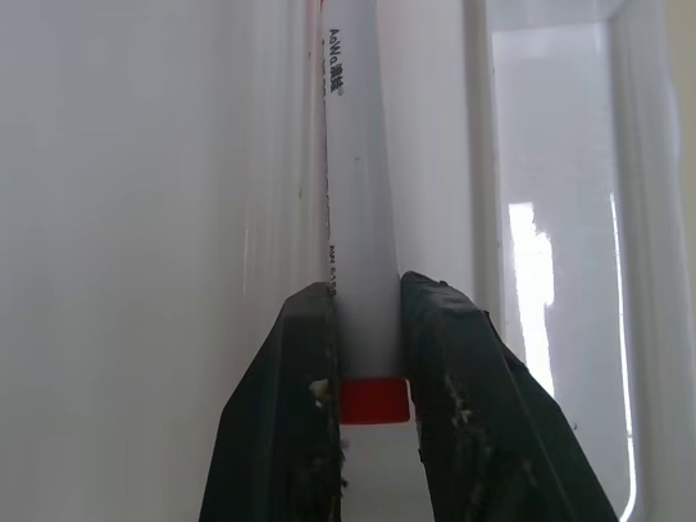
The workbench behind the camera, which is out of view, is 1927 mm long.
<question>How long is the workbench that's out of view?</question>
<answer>The workbench is 1927 mm long.</answer>
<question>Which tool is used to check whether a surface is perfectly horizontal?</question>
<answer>A spirit level</answer>
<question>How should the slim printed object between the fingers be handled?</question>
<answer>Hold it gently but firmly around its body and lift it straight up so it doesn't knock against the container walls.</answer>
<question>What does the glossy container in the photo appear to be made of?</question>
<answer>Smooth white plastic</answer>
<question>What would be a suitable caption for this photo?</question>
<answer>Two dark gripper fingers close around a white, red-tipped stick lying in a white container.</answer>
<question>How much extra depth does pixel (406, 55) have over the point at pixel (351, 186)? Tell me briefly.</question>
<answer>4 centimetres behind.</answer>
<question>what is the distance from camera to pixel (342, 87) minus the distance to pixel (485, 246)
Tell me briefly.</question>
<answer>Estimated -3 centimetres.</answer>
